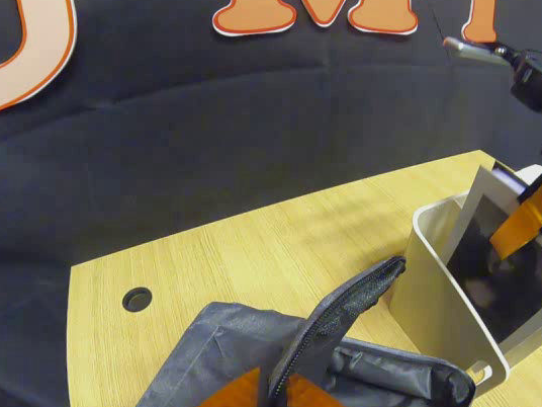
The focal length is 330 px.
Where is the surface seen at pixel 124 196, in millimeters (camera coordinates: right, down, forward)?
(-257, -19, 531)

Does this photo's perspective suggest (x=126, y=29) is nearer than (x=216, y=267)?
Yes

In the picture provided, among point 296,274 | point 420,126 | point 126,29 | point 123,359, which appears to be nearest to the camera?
point 126,29

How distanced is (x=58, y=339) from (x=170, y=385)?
0.44 meters

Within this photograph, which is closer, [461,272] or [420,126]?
[461,272]

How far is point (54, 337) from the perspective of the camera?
0.57 meters

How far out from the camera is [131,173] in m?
0.51

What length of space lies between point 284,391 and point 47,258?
2.084 ft

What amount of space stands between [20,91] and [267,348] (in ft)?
1.74

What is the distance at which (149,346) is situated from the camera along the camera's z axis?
43.7cm

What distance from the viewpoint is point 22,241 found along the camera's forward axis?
19.21 inches

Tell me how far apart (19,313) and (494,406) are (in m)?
0.98

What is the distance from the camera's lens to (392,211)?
0.66 metres

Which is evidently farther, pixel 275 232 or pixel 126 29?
pixel 275 232

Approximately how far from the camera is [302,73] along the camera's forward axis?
1.631 feet

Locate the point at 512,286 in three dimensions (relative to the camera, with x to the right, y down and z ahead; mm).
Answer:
(259, 89, 264)

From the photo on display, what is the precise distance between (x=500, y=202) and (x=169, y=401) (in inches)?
18.54

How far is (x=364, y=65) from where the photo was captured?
52.9 cm

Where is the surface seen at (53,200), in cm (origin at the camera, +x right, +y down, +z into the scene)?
(-37.6, -1.8, 47.1)

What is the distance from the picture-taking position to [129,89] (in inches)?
15.96

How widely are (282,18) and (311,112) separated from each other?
0.681 feet

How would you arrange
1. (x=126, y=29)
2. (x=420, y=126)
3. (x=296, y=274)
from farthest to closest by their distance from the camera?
(x=420, y=126) → (x=296, y=274) → (x=126, y=29)

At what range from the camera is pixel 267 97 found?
20.02 inches
